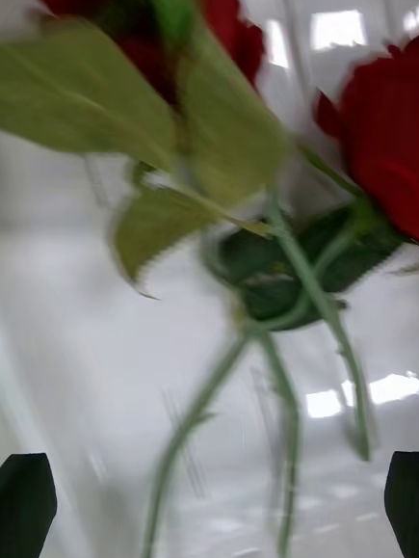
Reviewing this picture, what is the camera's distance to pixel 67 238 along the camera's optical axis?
189mm

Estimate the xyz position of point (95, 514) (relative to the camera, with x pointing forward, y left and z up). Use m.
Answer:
(0.225, 0.068, -0.140)

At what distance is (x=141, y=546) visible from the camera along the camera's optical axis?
0.771 ft

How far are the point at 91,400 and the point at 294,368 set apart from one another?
0.373 ft

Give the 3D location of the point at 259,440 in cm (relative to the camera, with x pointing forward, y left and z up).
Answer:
(21.9, -2.9, -9.4)

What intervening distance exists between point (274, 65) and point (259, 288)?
108 mm

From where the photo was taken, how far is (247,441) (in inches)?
8.62

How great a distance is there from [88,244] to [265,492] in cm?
17.7

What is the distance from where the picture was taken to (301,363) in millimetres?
210

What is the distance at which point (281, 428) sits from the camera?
0.714 feet

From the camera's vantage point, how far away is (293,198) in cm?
19.2

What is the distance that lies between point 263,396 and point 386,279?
0.094 m

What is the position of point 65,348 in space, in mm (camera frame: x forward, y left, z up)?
(203, 77, -37)

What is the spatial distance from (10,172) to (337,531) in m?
0.264

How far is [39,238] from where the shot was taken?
7.44 inches

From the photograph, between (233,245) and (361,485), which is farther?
(361,485)

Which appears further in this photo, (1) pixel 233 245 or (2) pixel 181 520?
(2) pixel 181 520

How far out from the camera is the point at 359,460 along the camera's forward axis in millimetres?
225

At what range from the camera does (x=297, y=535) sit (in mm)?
221

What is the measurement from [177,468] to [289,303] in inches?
4.66
